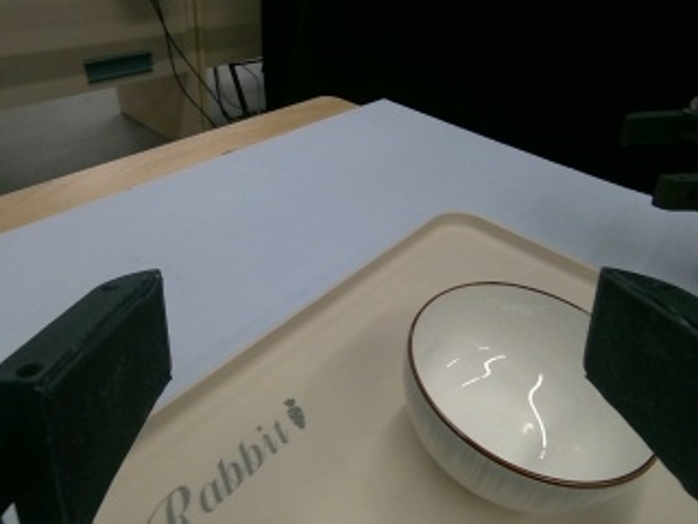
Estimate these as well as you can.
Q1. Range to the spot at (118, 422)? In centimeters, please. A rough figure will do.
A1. 7

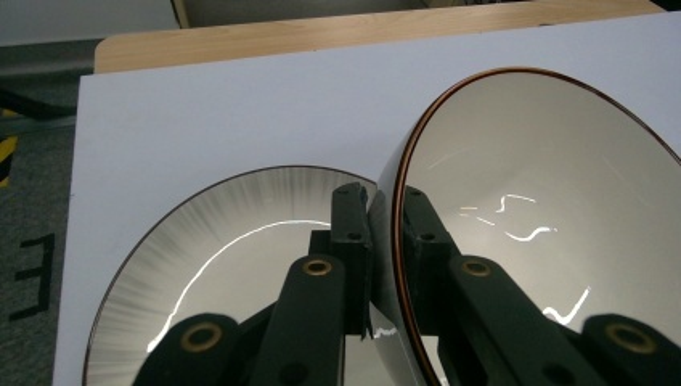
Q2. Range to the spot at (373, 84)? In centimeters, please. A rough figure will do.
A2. 32

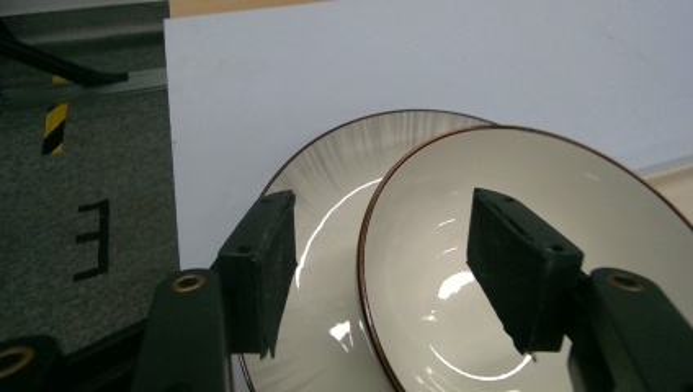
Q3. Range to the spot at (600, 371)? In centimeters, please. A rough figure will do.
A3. 6

